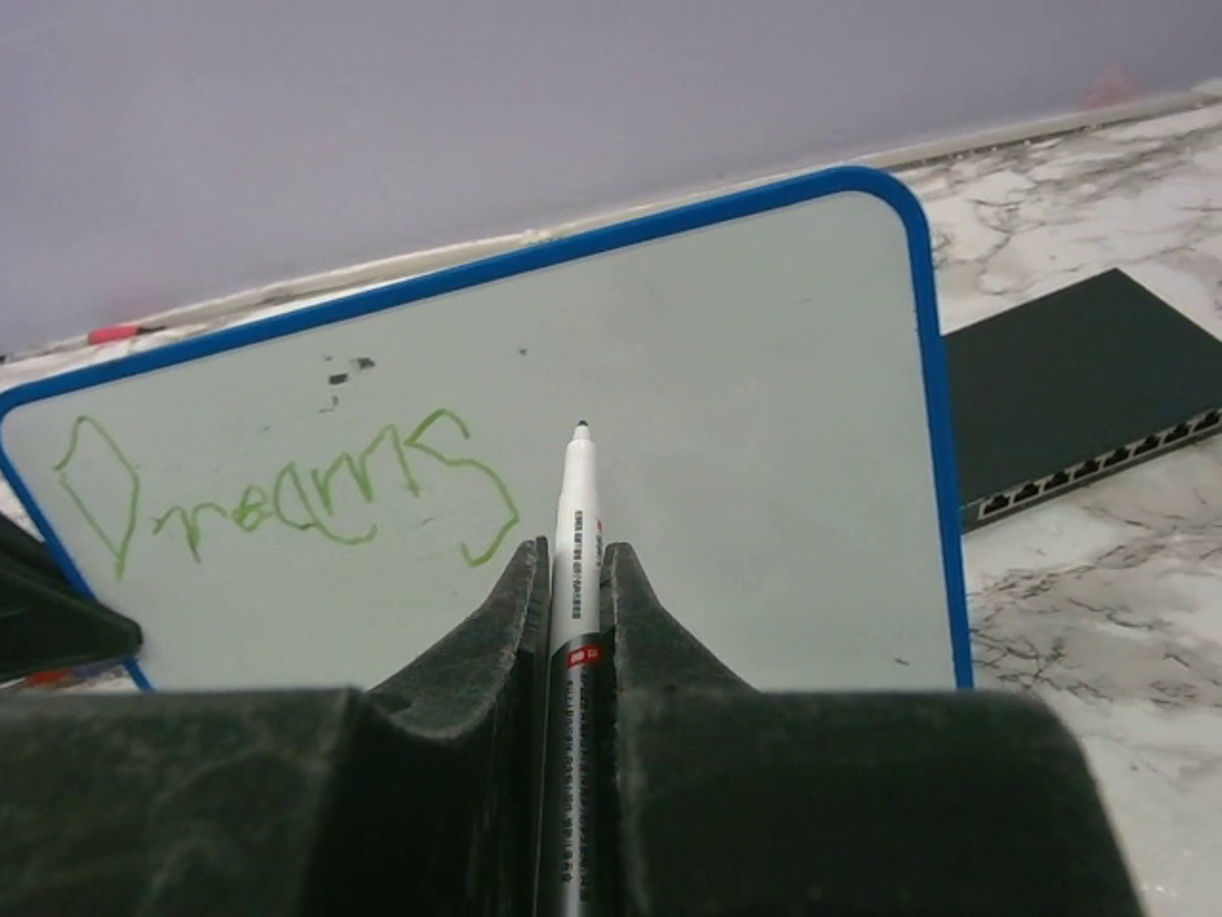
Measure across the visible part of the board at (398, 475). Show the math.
Actual size ≈ 30.2 cm
Endpoints: (30, 511), (948, 422)
Size in the image = √((948 - 30)² + (511 - 422)²) = 922 px
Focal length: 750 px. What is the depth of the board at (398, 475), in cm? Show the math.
Depth = focal length · actual size / size in the image = 750 · 30.2 / 922 = 24.6 cm
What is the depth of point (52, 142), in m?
0.608
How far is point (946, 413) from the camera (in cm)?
20.6
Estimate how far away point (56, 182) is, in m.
0.637
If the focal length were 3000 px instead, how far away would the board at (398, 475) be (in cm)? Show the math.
Depth = focal length · actual size / size in the image = 3000 · 30.2 / 922 = 98.3 cm
